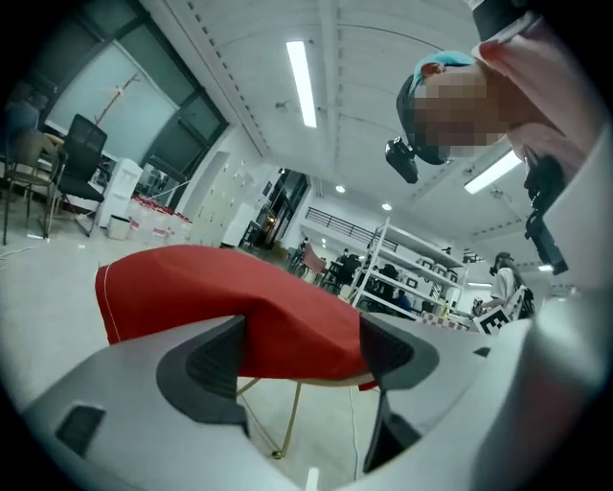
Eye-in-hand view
Question: Order the spot at pixel <256, 183> and the spot at pixel <423, 313> by distance to the camera: which is closest?
Answer: The spot at pixel <423, 313>.

Question: What is the true 3D distance from the spot at pixel <423, 313> to the spot at pixel <251, 222>?
Answer: Approx. 4.2 m.

Question: The spot at pixel <376, 192> and the spot at pixel <251, 222>: which is further from the camera?
Answer: The spot at pixel <251, 222>.

Question: Between the spot at pixel <343, 215> and the spot at pixel <236, 235>, which is nearer the lens?
Answer: The spot at pixel <236, 235>.

Question: Distance of the spot at pixel <213, 184> from the lens?
Answer: Approx. 2.2 m.

